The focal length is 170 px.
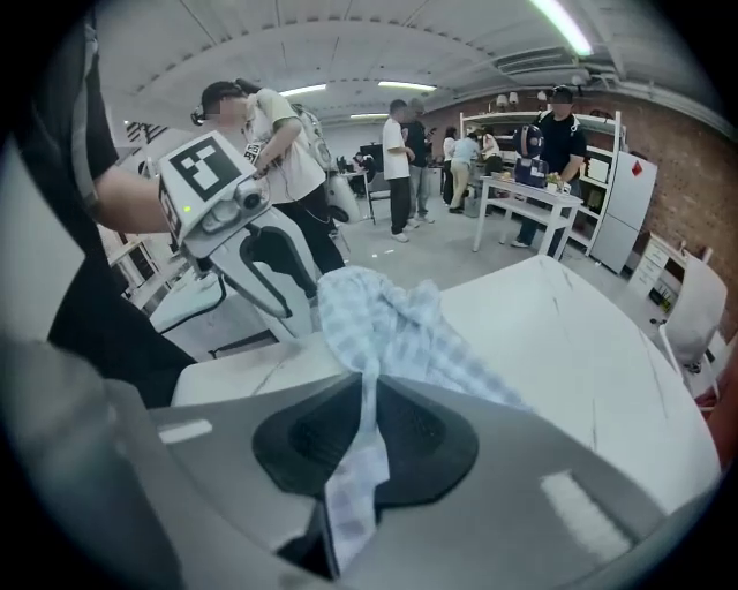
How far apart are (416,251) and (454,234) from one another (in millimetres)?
735

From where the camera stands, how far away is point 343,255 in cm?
205.3

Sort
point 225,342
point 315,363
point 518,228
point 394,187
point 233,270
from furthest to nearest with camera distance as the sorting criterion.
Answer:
point 518,228 → point 394,187 → point 225,342 → point 315,363 → point 233,270

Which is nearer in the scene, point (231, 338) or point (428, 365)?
point (428, 365)

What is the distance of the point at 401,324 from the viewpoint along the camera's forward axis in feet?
0.627

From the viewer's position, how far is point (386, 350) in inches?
6.65

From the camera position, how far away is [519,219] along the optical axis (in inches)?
97.03

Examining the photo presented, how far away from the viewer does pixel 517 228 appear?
2176 millimetres

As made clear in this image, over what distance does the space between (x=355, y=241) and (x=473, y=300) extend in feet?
7.330

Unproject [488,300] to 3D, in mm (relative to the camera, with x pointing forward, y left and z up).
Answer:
(214, -158, -15)

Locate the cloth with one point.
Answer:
(368, 347)

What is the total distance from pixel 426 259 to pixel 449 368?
1.717m

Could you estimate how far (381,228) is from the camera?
2.573 metres

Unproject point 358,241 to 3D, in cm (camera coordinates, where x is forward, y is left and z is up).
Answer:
(230.3, 21.4, 65.6)

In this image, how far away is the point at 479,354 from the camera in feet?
0.518

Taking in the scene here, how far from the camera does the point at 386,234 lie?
2.366 meters

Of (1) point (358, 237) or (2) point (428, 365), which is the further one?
(1) point (358, 237)

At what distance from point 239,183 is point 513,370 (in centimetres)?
32.6
